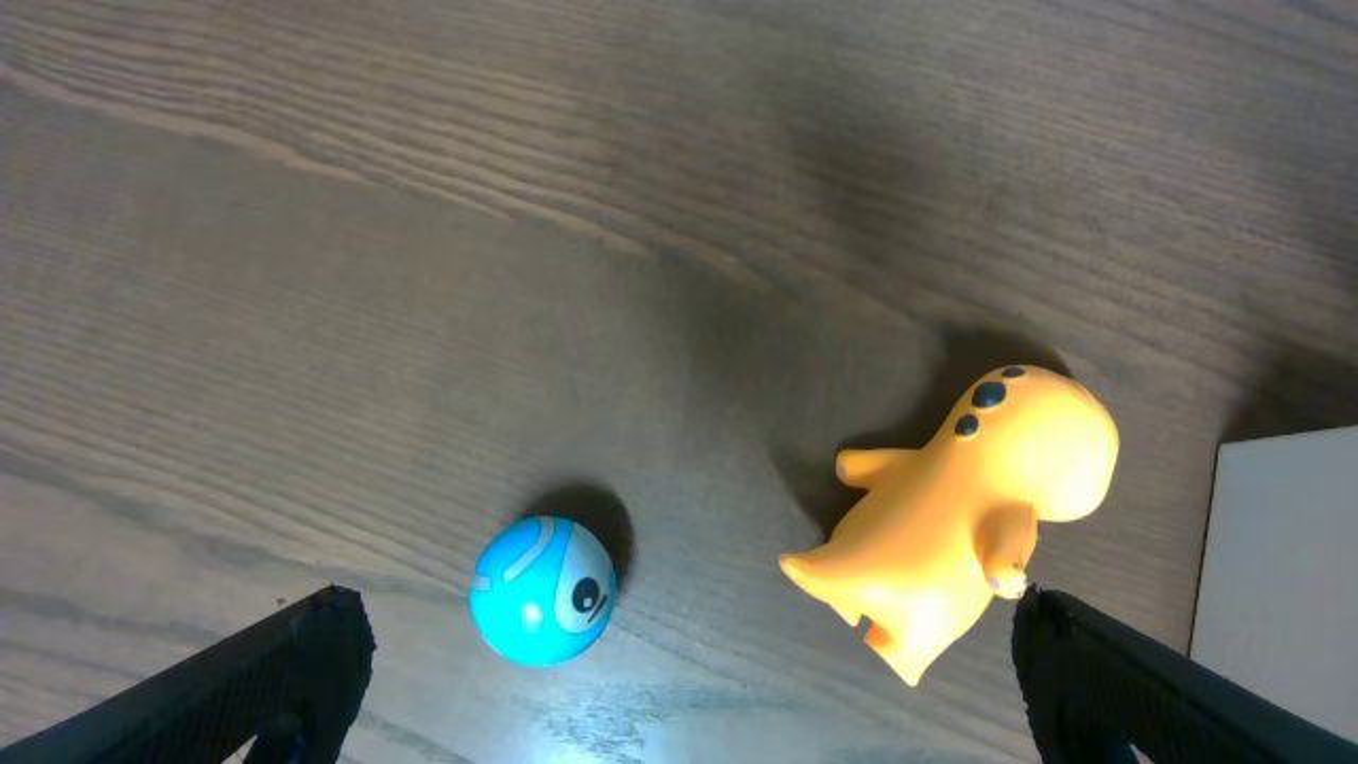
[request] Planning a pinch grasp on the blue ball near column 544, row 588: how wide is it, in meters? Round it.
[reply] Something like 0.06m.
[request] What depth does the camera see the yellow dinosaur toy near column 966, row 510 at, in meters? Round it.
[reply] 0.26m.
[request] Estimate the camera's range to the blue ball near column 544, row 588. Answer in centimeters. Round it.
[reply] I'd say 26cm.
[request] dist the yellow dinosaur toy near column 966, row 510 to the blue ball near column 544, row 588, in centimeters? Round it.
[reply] Roughly 16cm.
